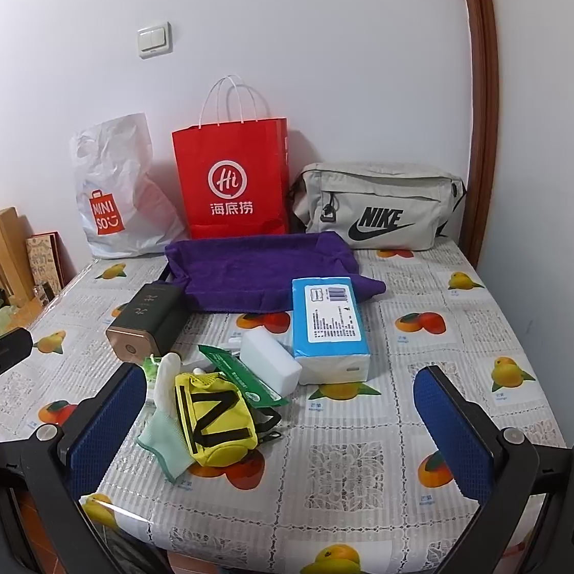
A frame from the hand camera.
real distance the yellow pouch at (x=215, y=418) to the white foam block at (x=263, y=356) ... 9 cm
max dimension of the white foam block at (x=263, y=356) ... 9 cm
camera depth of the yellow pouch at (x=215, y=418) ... 30 cm
